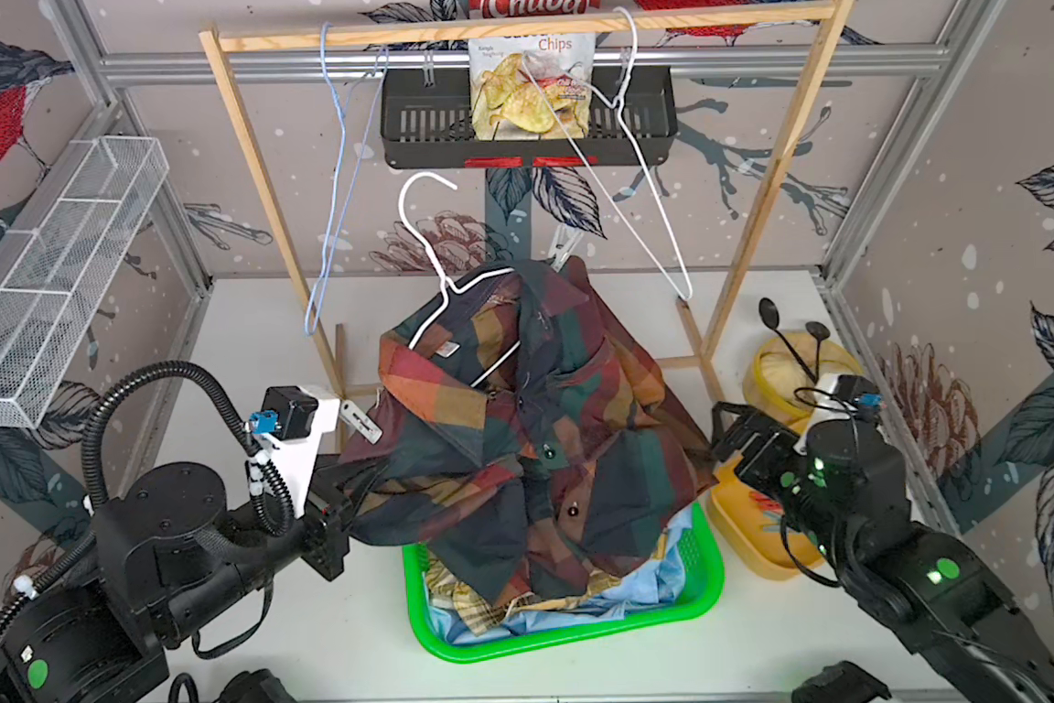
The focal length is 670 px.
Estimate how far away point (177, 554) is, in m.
0.395
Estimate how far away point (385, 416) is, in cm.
56.3
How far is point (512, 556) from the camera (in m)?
0.726
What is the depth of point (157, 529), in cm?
38.6
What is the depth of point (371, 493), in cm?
57.1
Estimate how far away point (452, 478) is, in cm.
67.4
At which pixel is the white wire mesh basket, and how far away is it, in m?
(26, 312), 0.763 m
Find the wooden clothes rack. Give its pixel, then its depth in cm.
(319, 329), 94.3 cm
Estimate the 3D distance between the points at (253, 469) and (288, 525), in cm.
4.7
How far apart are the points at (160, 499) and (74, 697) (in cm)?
11.5
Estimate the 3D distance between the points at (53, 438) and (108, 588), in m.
0.542
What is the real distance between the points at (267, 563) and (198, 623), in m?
0.056
